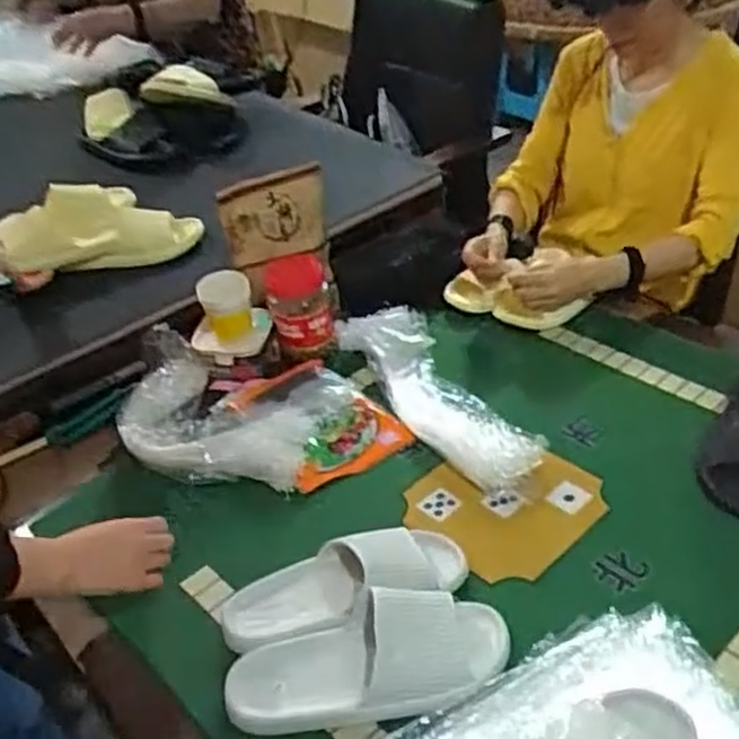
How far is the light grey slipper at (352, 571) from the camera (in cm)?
85.6
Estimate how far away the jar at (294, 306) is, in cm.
117.3
